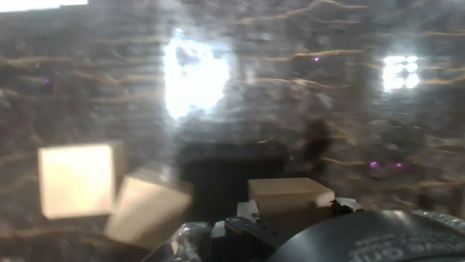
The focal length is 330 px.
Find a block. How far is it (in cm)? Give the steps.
Location: (81, 168)
Endpoints: (81, 145), (86, 216)
Apparent span = √((86 - 81)² + (216 - 145)²) = 71 px
True span ≈ 5.2 cm
Distance = focal length × true span / apparent span = 330 × 5.2 / 71 = 24.2 cm
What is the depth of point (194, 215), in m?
0.297
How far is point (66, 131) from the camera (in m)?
0.279
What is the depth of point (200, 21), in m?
0.287
